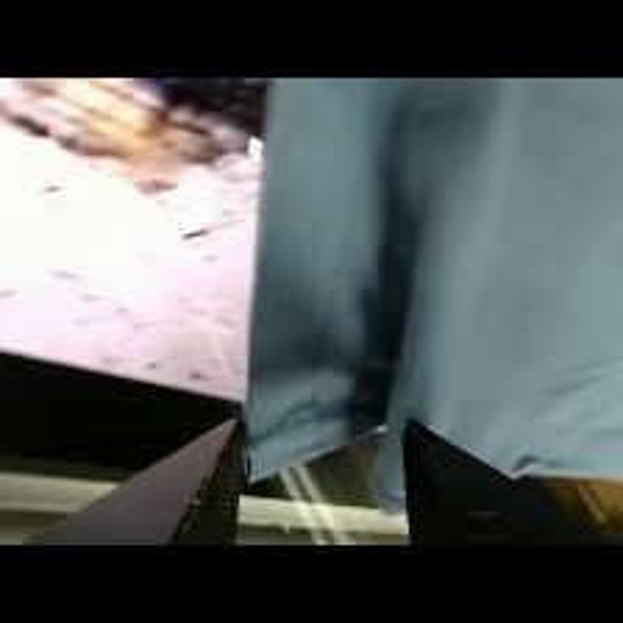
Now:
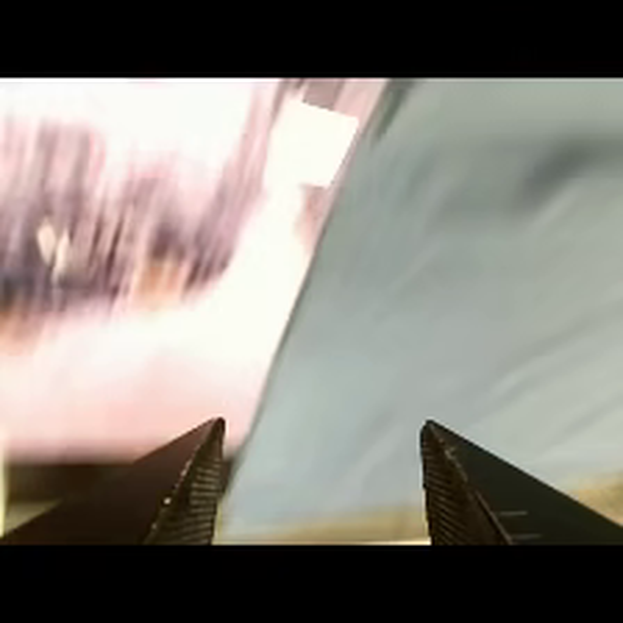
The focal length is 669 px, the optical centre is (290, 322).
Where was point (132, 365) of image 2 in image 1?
[76, 166]
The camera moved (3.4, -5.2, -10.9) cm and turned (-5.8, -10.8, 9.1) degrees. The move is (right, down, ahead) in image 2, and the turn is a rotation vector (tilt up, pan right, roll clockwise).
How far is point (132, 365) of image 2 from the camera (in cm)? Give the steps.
Same point in image 1: (76, 166)
Lens distortion: small
Without the rotation = (76, 166) rotated by (5.8, 10.8, -9.1) degrees = (178, 127)
Parallax in y = 127 − 365 = -238 px
Pixels from centre = 127 − 322 = -195 px
Depth = (focal length × move down − pixels from centre × move ahead) / parallax = (669 × (-5.2) − (-195) × (-10.9)) / (-238) = (-3478.8 − 2125.5) / (-238) = -5604.3 / (-238) = 23.5 cm
